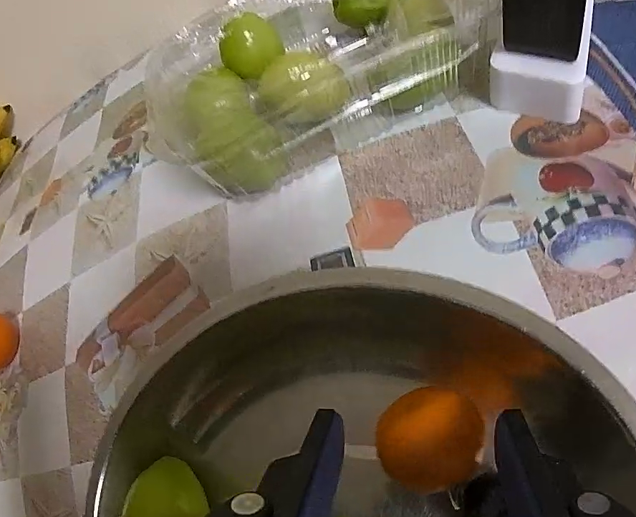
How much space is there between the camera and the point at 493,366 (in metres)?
0.14

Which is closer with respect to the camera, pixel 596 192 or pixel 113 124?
pixel 596 192

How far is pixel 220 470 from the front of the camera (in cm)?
17.2

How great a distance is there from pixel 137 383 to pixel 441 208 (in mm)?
155

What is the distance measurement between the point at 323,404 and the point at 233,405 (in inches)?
1.54

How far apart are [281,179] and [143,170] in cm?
12.3

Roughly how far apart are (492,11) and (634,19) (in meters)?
0.14

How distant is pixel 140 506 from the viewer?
15.0 cm

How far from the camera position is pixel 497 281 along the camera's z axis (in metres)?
0.17

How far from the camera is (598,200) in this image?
0.17 m

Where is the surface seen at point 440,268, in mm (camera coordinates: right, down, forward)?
(51, 4, 179)

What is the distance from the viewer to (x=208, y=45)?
0.26 metres

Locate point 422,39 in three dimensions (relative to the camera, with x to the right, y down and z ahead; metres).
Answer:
(0.044, -0.106, 0.188)

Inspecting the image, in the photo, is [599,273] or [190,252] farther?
[190,252]

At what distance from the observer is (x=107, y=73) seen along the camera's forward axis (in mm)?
411

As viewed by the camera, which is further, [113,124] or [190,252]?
[113,124]

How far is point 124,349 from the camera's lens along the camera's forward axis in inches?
8.89

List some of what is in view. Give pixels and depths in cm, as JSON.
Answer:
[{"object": "orange", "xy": [429, 438], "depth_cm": 11.7}]
